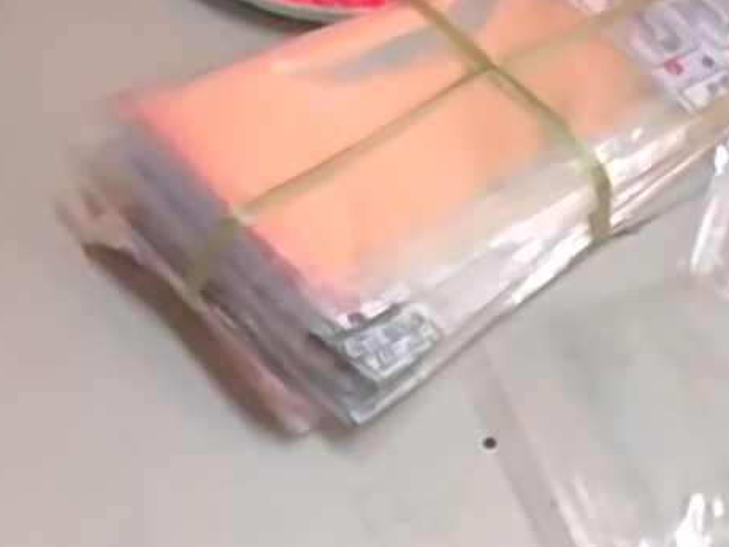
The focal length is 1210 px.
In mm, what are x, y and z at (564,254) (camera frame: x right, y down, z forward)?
(69, -7, 417)

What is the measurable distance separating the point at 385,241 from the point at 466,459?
72 millimetres

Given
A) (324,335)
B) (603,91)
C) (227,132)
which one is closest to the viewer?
(324,335)

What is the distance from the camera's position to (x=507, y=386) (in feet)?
1.276

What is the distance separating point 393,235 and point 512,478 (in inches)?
3.30

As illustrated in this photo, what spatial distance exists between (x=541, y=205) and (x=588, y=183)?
0.95 inches

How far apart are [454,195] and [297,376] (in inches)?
3.19

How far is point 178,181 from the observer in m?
0.389

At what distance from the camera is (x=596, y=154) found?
1.384ft

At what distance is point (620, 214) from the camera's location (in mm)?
433

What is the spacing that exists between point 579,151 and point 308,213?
4.10 inches

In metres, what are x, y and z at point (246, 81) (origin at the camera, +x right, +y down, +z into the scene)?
(-0.040, -0.065, 0.411)

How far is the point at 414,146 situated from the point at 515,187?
37 millimetres

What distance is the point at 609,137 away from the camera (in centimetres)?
42.5

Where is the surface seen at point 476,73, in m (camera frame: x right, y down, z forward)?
(0.040, -0.072, 0.434)

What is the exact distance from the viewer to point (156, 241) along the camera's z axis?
0.393 meters

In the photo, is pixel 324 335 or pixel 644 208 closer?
pixel 324 335

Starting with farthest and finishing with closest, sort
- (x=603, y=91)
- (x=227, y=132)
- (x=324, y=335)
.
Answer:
(x=603, y=91) → (x=227, y=132) → (x=324, y=335)

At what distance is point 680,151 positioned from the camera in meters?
0.436

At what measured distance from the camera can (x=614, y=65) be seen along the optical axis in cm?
44.0

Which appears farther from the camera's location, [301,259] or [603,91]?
[603,91]

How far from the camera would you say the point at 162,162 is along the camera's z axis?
0.394m

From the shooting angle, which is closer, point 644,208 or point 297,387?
point 297,387
